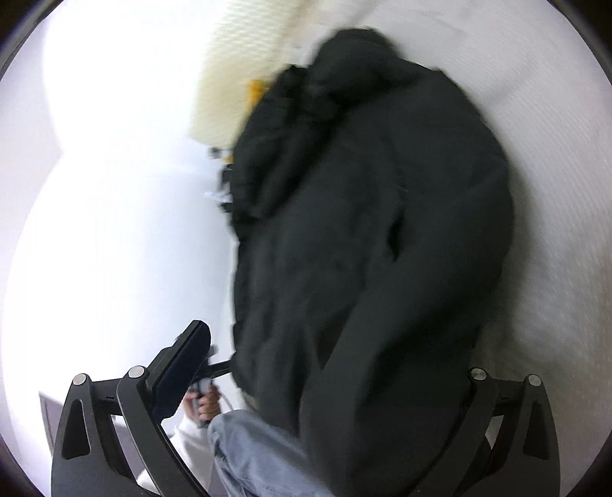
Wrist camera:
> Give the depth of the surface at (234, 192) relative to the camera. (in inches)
Close to 18 inches.
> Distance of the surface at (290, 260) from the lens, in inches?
That's 10 inches.
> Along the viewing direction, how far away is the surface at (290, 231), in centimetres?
Its depth is about 28 centimetres.
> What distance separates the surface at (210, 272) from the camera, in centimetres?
158 centimetres or so.
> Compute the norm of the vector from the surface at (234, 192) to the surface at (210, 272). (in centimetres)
Looks like 126 centimetres.
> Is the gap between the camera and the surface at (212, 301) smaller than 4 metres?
Yes.
